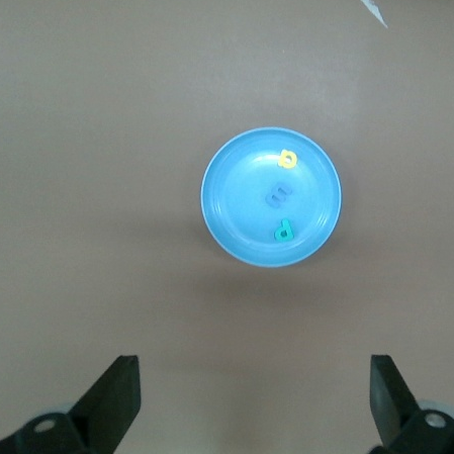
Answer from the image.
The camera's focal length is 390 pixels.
does the gripper need to shift left to line up with the blue plate @ [239, 196]
Reply YES or NO. YES.
How much farther forward along the tool axis is the blue plate @ [239, 196] than the fingertips? Approximately 41 centimetres.
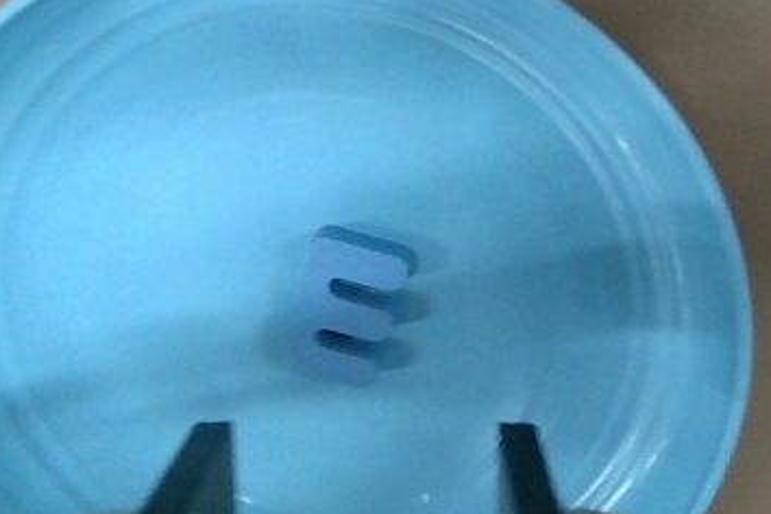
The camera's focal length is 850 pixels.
does the gripper need to shift left to line up with the round mid-blue shallow plate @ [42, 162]
Reply YES or NO. YES.
How much farther forward along the tool axis is the round mid-blue shallow plate than the fingertips? Approximately 3 centimetres.
